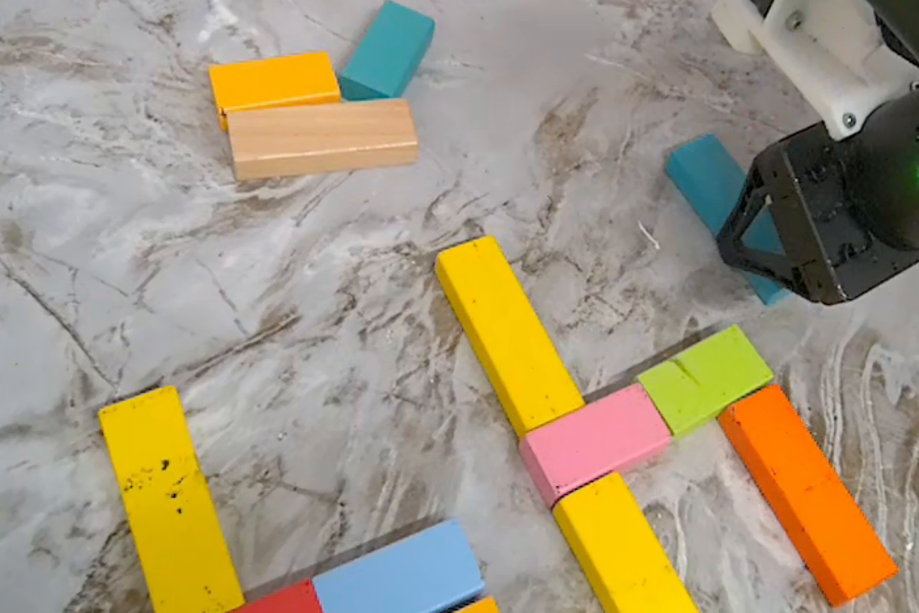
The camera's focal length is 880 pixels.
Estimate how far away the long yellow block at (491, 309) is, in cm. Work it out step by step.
Real size ≈ 8.7 cm
Edges: (457, 246), (553, 421)
Size in pixels = √((553 - 457)² + (421 - 246)²) = 200 px
Depth = focal length · real size / size in pixels = 880 · 8.7 / 200 = 38.3 cm
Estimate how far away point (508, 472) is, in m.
0.373
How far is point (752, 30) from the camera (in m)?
0.369
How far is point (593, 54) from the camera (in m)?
0.501
